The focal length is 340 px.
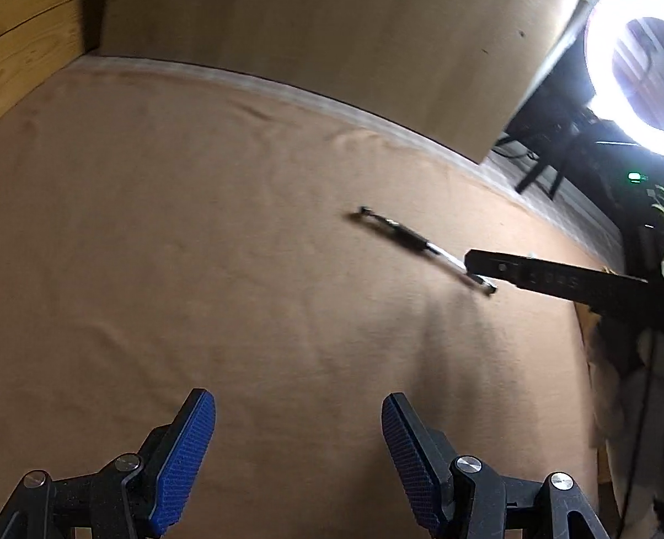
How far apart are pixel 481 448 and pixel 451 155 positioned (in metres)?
0.37

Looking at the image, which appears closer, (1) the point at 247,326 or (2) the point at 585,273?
(2) the point at 585,273

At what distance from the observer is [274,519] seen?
0.14 metres

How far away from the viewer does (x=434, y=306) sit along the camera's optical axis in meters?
0.26

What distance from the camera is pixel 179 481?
70 mm

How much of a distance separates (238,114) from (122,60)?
0.667 feet

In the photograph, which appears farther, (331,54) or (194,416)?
(331,54)

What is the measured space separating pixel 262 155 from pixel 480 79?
1.016 feet

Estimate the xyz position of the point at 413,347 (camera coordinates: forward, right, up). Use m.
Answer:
(0.228, 0.058, -0.053)

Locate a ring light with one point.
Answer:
[655, 74]

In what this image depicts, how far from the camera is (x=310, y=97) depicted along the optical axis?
0.38m

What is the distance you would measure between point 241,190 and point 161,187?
0.200 feet

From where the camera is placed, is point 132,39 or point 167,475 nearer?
point 167,475

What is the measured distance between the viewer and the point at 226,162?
0.26 meters

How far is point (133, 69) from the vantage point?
11.87 inches

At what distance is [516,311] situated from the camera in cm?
29.9

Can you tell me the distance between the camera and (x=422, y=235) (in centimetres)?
29.8

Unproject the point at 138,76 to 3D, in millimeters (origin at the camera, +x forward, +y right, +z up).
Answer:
(295, -210, 229)
